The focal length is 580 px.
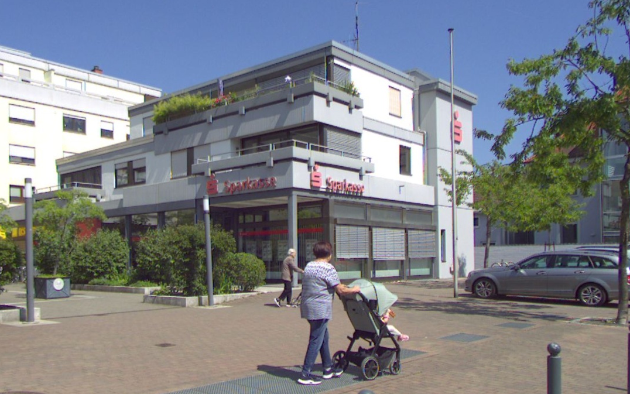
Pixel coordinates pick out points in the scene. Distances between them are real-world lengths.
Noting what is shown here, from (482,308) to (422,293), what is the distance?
400cm

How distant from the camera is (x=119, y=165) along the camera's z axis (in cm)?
3077

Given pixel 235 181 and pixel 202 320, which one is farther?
pixel 235 181

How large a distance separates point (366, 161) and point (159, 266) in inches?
370

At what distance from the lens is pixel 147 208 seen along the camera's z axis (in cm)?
2570

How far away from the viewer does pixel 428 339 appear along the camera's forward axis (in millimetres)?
9958

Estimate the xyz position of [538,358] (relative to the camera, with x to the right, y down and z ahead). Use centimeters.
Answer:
(303, 216, 851)

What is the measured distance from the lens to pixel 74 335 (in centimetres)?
916

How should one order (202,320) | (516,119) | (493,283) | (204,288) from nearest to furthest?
(202,320), (516,119), (204,288), (493,283)

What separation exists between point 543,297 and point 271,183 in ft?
30.9

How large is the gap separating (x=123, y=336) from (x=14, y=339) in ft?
5.82

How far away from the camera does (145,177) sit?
29161 millimetres

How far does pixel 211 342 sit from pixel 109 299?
36.7 feet

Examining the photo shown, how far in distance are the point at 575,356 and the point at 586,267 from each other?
8936 mm

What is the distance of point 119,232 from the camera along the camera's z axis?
29.2m

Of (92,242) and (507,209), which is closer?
(507,209)

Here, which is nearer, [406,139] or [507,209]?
[507,209]

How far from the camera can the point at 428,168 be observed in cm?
3031

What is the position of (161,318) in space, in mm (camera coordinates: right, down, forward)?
(-3375, 2554, 12333)

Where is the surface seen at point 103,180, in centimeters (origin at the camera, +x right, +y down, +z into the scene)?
(-1184, -98, 3141)

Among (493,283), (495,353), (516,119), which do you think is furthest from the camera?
(493,283)

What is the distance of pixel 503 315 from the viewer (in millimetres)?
13891

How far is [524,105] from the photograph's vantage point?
14.1m
